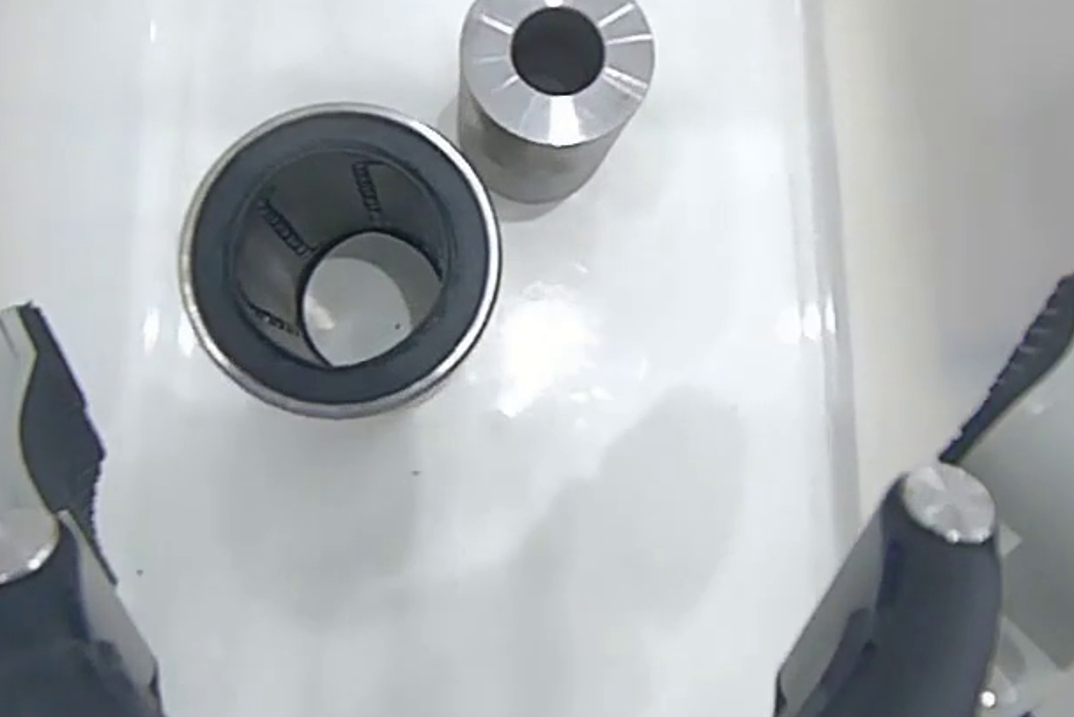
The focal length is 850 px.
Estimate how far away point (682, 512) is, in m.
0.201
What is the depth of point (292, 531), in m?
0.194
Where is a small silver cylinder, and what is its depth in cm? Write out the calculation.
Pixel: (558, 69)
Edges: (461, 80), (648, 86)
Span in pixels = sqrt((648 - 461)**2 + (86 - 80)**2) = 187 px
Actual span ~ 3.6 cm
Distance = focal length * actual span / span in pixels = 850 * 3.6 / 187 = 16.4 cm
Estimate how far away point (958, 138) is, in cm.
17.2
